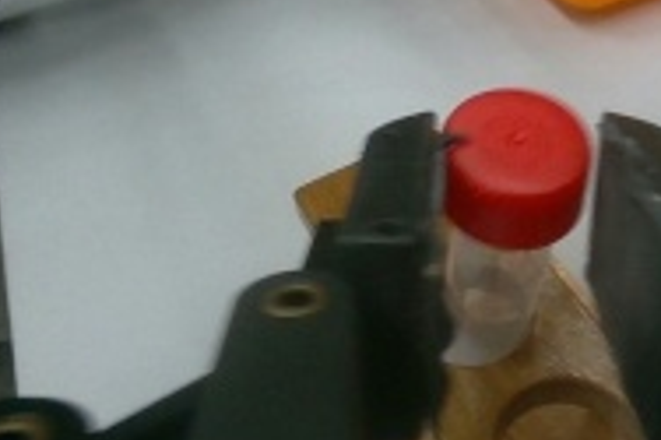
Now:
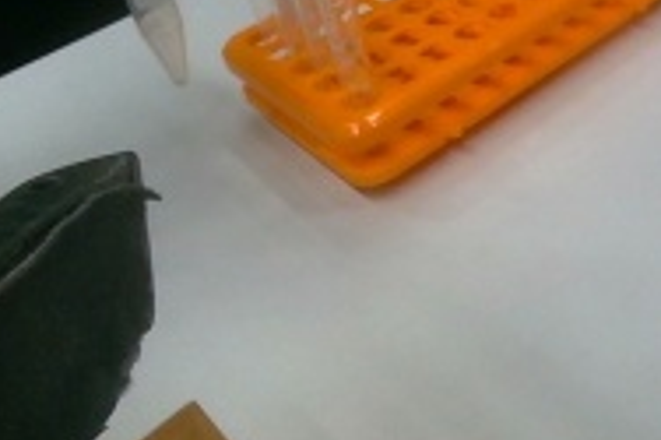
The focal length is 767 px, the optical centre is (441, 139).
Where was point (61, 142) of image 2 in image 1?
out of view
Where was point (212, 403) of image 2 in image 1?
hidden
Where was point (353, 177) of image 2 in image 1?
out of view
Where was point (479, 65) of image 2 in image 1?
out of view
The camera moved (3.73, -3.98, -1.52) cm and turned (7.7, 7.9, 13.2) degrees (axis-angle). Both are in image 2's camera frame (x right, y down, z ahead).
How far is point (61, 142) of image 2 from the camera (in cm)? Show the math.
In image 1: out of view, so can't triangulate
Depth: about 44.1 cm
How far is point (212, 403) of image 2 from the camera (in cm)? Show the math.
In image 1: hidden, so can't triangulate
Depth: about 28.5 cm
